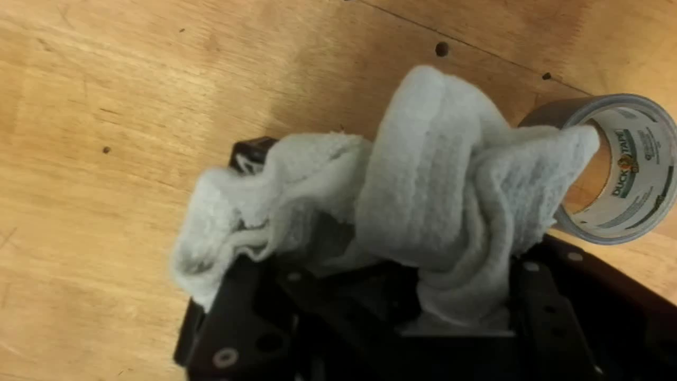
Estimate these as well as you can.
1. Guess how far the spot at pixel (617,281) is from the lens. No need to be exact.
114 millimeters
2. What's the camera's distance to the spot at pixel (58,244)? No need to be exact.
250 millimeters
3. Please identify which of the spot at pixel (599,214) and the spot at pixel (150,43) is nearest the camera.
the spot at pixel (150,43)
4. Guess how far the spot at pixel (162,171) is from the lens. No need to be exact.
250 millimeters
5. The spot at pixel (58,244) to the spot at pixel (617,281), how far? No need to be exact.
296 millimeters
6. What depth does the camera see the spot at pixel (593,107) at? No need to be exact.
227 millimeters
